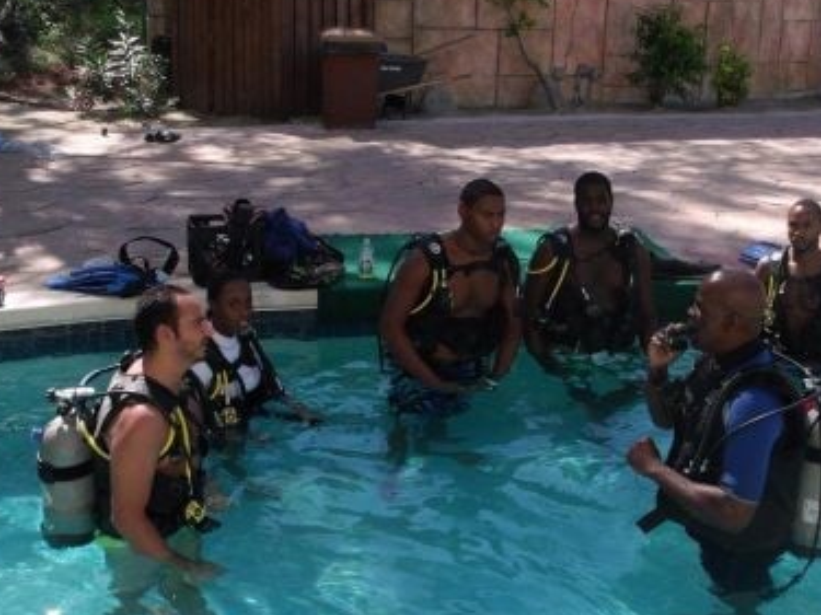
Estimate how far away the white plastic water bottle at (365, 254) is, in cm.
720.7
